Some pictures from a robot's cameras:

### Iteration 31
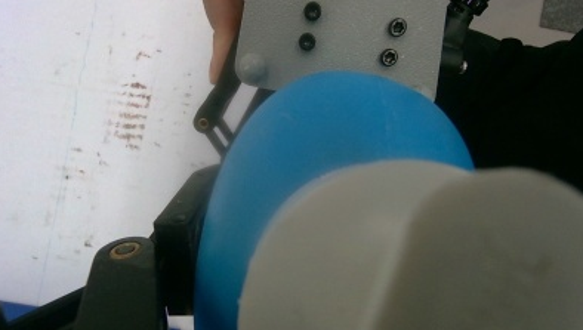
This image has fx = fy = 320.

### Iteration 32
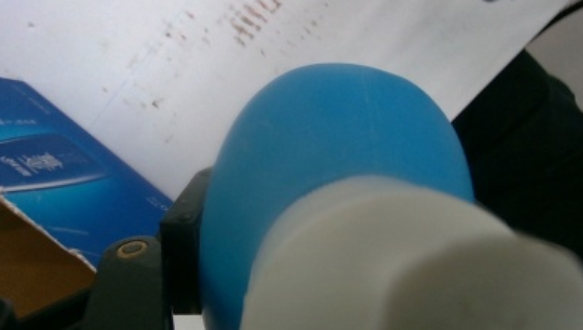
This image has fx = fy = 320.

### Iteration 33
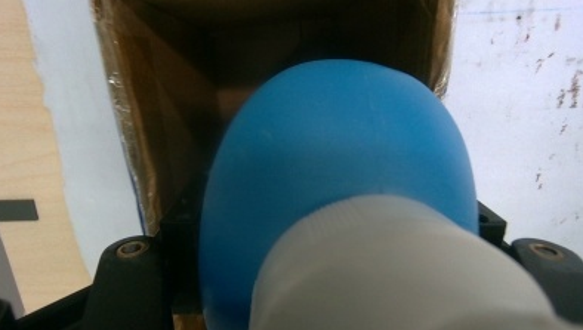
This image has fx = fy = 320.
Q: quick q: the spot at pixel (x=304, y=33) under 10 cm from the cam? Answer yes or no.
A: No.
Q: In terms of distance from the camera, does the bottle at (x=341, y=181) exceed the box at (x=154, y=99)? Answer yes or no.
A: No.
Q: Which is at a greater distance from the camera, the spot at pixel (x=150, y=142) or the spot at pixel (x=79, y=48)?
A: the spot at pixel (x=79, y=48)
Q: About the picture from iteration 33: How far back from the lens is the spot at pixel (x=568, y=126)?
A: Maybe 27.8 cm.
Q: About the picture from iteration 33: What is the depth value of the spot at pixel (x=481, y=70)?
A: About 26.1 cm from the camera.
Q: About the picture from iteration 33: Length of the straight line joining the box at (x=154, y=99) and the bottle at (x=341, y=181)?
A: roughly 7.8 cm
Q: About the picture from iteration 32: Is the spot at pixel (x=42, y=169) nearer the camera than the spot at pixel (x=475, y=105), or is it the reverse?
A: The spot at pixel (x=42, y=169) is the nearer one.
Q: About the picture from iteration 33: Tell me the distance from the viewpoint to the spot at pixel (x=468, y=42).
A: Roughly 25.4 cm from the viewpoint.
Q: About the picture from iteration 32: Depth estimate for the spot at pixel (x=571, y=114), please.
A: 45.1 cm from the camera.
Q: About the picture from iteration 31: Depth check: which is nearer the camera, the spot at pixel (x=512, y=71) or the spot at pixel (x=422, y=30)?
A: The spot at pixel (x=422, y=30) is closest.
